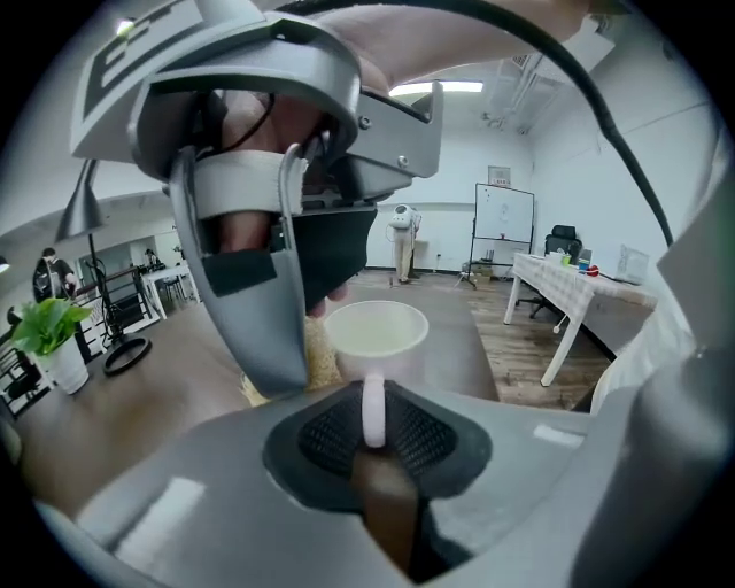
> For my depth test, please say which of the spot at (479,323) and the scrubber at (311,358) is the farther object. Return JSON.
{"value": "spot at (479,323)"}
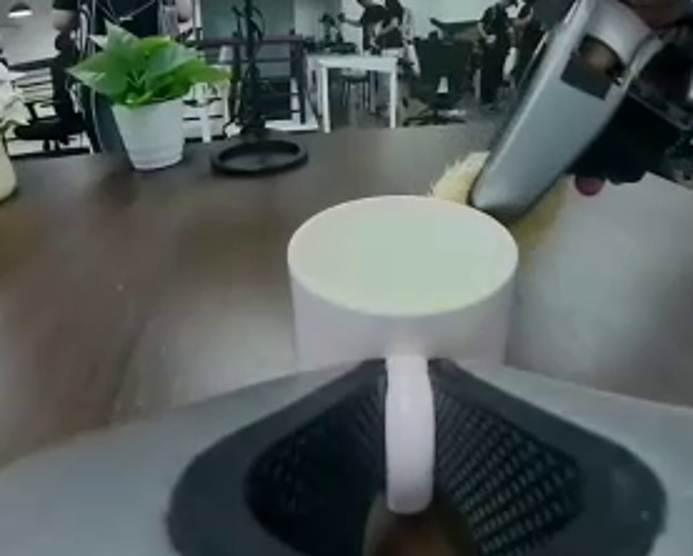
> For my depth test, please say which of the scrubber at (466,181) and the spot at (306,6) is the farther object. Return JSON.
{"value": "spot at (306,6)"}
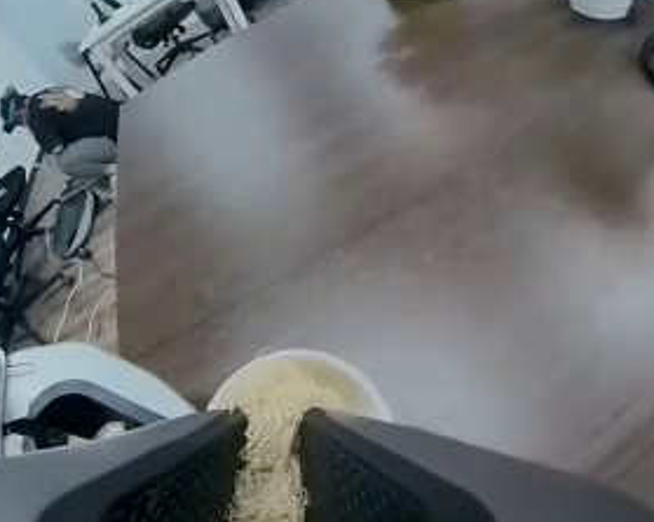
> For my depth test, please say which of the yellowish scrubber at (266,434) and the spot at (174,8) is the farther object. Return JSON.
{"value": "spot at (174,8)"}
